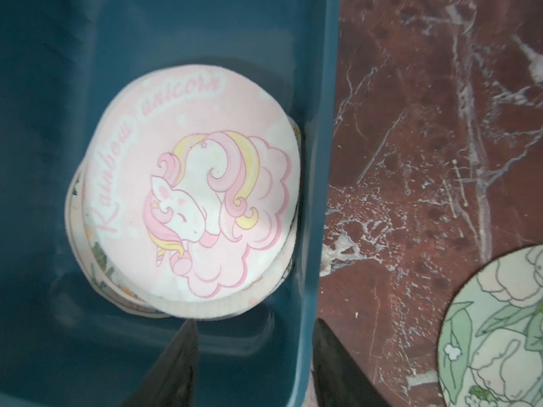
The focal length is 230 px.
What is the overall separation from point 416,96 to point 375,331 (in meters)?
0.189

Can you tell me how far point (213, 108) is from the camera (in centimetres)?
17.8

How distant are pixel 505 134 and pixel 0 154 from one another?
40.0 cm

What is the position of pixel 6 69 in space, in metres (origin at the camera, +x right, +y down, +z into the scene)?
(-0.205, -0.096, 0.158)

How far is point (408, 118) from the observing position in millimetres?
204

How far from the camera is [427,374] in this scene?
0.198m

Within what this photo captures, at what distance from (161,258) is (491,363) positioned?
27.0 cm

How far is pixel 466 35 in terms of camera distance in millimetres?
204

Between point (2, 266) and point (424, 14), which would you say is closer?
point (2, 266)

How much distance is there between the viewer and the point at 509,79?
20.2 cm

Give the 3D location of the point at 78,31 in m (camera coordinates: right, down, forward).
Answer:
(-0.188, -0.156, 0.205)

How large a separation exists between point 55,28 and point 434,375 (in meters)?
0.427

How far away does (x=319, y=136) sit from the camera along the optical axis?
0.133m

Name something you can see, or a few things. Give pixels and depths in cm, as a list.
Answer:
- floral coaster [514,334]: 19.5 cm
- unicorn coaster [190,183]: 17.8 cm
- storage box [320,141]: 13.3 cm
- table [426,141]: 20.3 cm

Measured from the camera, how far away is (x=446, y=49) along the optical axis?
20.5 centimetres

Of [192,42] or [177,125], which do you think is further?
[192,42]

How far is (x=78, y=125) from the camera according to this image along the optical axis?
0.682 ft
